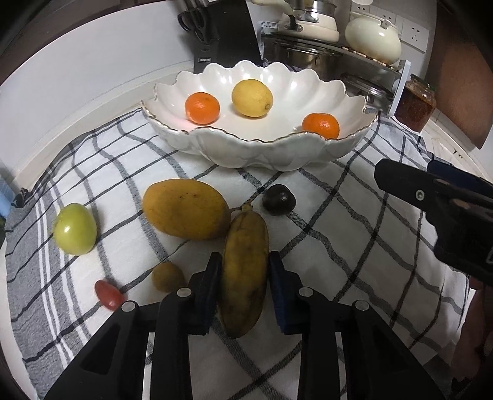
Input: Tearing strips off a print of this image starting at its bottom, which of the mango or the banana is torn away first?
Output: the banana
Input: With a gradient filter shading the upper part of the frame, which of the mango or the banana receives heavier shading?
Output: the mango
